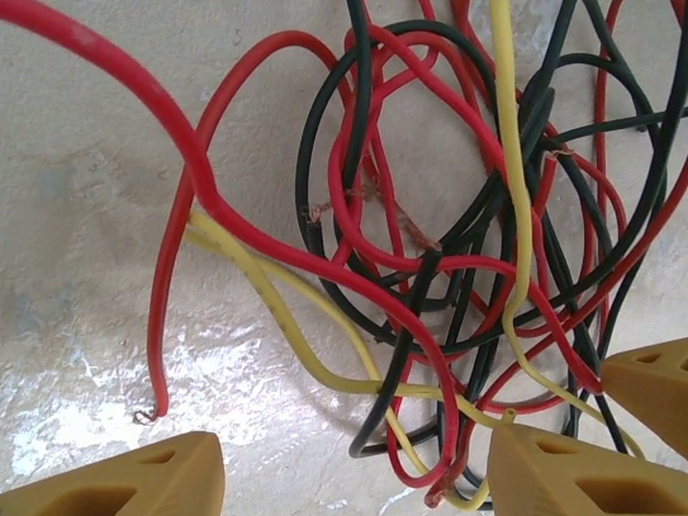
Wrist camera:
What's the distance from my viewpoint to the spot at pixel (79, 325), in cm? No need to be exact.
12cm

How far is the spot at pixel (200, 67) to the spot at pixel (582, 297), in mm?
153mm

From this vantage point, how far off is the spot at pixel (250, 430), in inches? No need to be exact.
6in

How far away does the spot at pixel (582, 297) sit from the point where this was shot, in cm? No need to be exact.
18cm

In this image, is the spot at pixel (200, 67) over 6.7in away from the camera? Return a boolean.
false

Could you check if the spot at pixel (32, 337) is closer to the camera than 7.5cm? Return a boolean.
false

